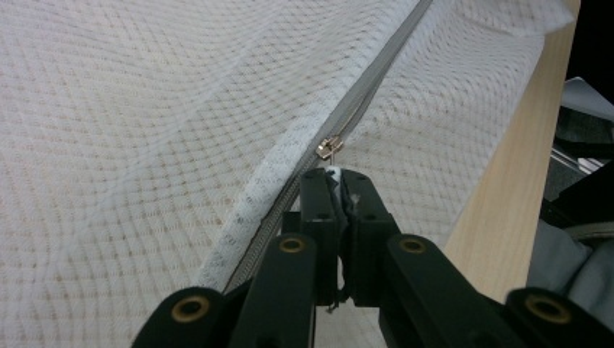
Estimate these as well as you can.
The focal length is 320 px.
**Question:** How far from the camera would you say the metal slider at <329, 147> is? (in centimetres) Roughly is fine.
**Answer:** Looks like 14 cm.

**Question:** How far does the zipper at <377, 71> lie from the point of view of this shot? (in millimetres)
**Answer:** It's 167 mm away.

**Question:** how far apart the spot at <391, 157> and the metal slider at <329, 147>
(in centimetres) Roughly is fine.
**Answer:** Around 4 cm, point to point.

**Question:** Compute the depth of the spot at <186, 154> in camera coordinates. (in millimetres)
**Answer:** It's about 156 mm away.

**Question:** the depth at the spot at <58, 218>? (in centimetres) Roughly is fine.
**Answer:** About 13 cm.

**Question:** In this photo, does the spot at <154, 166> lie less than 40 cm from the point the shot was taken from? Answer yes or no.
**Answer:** Yes

